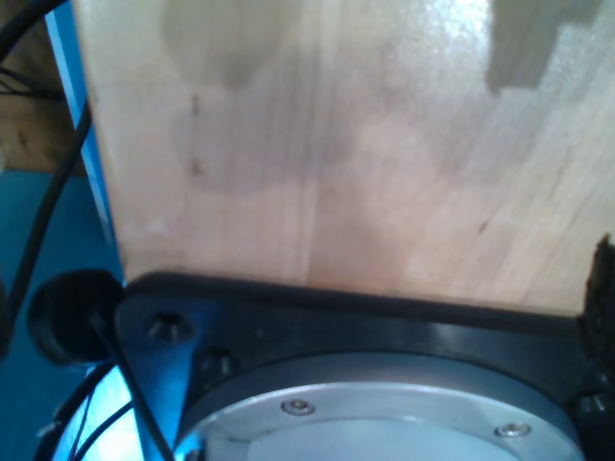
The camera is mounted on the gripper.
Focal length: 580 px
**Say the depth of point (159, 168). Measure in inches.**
4.5 inches

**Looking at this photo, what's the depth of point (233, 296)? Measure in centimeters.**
13.5 centimeters

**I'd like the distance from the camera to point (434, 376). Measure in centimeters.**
13.5 centimeters

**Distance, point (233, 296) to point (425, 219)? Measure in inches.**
1.9 inches

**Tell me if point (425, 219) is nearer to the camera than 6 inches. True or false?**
true

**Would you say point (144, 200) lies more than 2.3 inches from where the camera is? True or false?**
true

